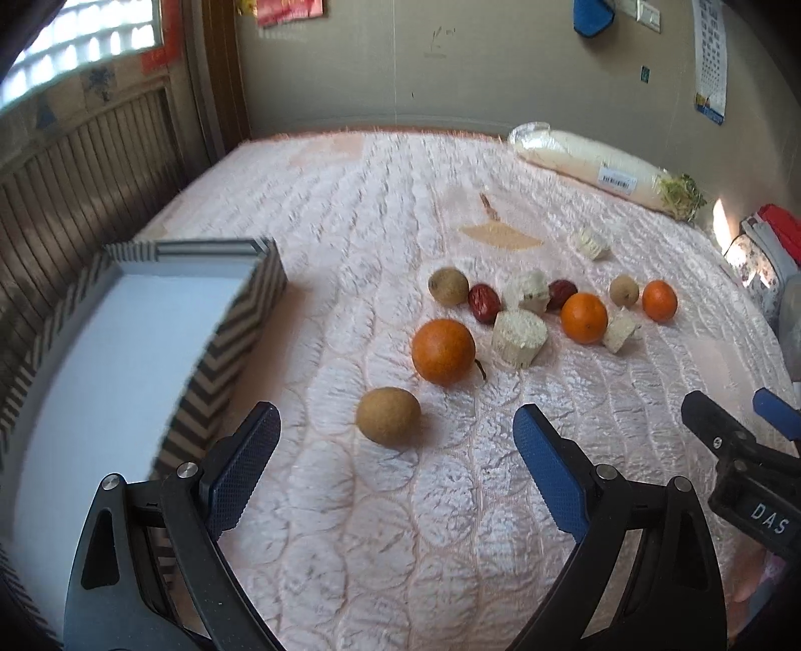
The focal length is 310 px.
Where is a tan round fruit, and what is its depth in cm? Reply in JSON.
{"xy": [388, 414], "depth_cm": 12.4}
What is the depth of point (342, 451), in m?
0.134
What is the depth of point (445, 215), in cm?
26.8
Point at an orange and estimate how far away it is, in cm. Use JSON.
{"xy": [585, 319], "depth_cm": 16.0}
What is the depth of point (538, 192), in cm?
31.8
